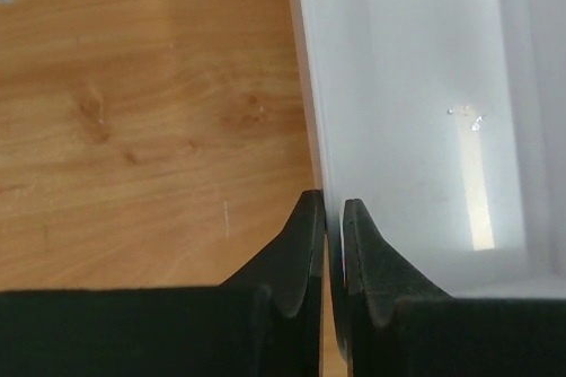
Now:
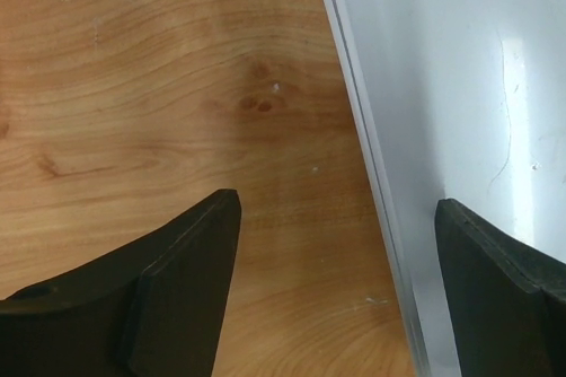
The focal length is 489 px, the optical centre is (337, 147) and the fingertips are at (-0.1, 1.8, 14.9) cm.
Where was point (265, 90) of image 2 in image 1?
[256, 110]
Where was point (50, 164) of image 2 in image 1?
[131, 156]
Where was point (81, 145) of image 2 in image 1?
[150, 144]
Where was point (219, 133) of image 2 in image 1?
[230, 135]
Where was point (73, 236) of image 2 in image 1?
[143, 198]
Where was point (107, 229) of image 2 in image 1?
[164, 193]
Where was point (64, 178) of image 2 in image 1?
[139, 164]
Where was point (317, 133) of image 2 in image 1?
[283, 132]
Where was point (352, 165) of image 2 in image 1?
[300, 149]
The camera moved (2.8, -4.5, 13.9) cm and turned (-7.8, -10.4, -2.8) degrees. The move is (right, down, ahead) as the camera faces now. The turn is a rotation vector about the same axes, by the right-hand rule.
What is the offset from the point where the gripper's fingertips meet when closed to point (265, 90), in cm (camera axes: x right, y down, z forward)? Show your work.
Match in image 1: (256, 110)
Lens distortion: small
Without the rotation = (256, 110) rotated by (7.8, 10.4, 2.8) degrees = (348, 41)
Parallax in x = 348 - 265 = 83 px
Pixels from centre = 348 - 337 = 11 px
Depth = (focal length × move right - pixels from centre × move ahead) / parallax = (489 × 2.8 - 11 × 13.9) / 83 = (1369.2 - 152.9) / 83 = 1216.3 / 83 = 14.7 cm
Right of the camera = (x - centre x) × depth / focal length = (265 - 337) × 14.7 / 489 = -2.2 cm
Down from the camera = (y - centre y) × depth / focal length = (90 - 147) × 14.7 / 489 = -1.7 cm
Offset = (right, down, depth) - fingertips = (-2.2, -1.7, 14.7) - (-0.1, 1.8, 14.9) = (-2.1, -3.5, -0.2) cm
Between the fingers? no
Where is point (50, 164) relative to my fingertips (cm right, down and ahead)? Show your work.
Match in image 1: (131, 156)
Lens distortion: small
Without the rotation = (131, 156) rotated by (7.8, 10.4, 2.8) degrees = (229, 83)
Parallax in x = 229 - 50 = 179 px
Pixels from centre = 229 - 337 = -108 px
Depth = (focal length × move right - pixels from centre × move ahead) / parallax = (489 × 2.8 - (-108) × 13.9) / 179 = (1369.2 - (-1501.2)) / 179 = 2870.4 / 179 = 16.0 cm
Right of the camera = (x - centre x) × depth / focal length = (50 - 337) × 16.0 / 489 = -9.4 cm
Down from the camera = (y - centre y) × depth / focal length = (164 - 147) × 16.0 / 489 = 0.6 cm
Offset = (right, down, depth) - fingertips = (-9.4, 0.6, 16.0) - (-0.1, 1.8, 14.9) = (-9.3, -1.2, 1.1) cm
Between the fingers? no
